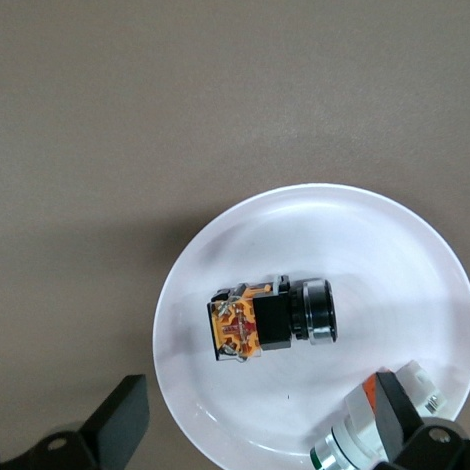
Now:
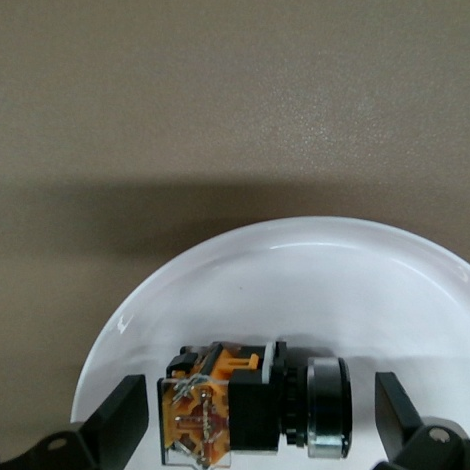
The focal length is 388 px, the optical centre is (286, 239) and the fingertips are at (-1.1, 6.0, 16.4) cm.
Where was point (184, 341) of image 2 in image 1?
[218, 287]
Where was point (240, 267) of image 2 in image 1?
[250, 228]
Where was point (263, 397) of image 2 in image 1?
[276, 306]
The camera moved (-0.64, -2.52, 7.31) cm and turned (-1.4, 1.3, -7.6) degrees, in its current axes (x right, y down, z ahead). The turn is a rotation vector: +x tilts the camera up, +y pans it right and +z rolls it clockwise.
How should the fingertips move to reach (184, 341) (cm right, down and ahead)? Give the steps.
Same point in image 1: (218, 287)
Lens distortion: small
Corrected for the turn = (218, 287) rotated by (1.4, -1.3, 7.6) degrees = (204, 268)
Parallax in y = 268 − 341 = -73 px
Pixels from centre = 268 − 239 = 29 px
Depth = (focal length × move down − pixels from centre × move ahead) / parallax = (388 × (-2.52) − 29 × 7.31) / (-73) = (-977.76 − 211.99) / (-73) = -1189.75 / (-73) = 16.3 cm
Right of the camera = (x − centre x) × depth / focal length = (184 − 286) × 16.3 / 388 = -4.3 cm
Down from the camera = (y − centre y) × depth / focal length = (341 − 239) × 16.3 / 388 = 4.3 cm
Offset = (right, down, depth) − fingertips = (-4.3, 4.3, 16.3) − (-1.1, 6.0, 16.4) = (-3.2, -1.7, -0.1) cm
Is that point where the fingertips would close? maybe
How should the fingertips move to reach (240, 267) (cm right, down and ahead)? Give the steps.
Same point in image 1: (250, 228)
Lens distortion: small
Corrected for the turn = (250, 228) rotated by (1.4, -1.3, 7.6) degrees = (243, 213)
Parallax in y = 213 − 267 = -54 px
Pixels from centre = 213 − 239 = -26 px
Depth = (focal length × move down − pixels from centre × move ahead) / parallax = (388 × (-2.52) − (-26) × 7.31) / (-54) = (-977.76 − (-190.06)) / (-54) = -787.7 / (-54) = 14.6 cm
Right of the camera = (x − centre x) × depth / focal length = (240 − 286) × 14.6 / 388 = -1.7 cm
Down from the camera = (y − centre y) × depth / focal length = (267 − 239) × 14.6 / 388 = 1.1 cm
Offset = (right, down, depth) − fingertips = (-1.7, 1.1, 14.6) − (-1.1, 6.0, 16.4) = (-0.6, -4.9, -1.8) cm
Is that point where the fingertips would close? no
